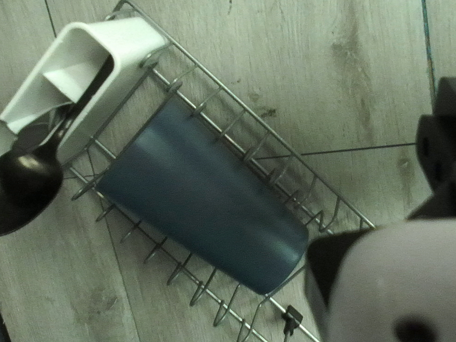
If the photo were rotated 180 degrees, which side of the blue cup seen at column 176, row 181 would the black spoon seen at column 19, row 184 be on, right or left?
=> right
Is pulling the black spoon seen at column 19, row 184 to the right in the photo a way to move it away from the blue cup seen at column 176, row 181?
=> no
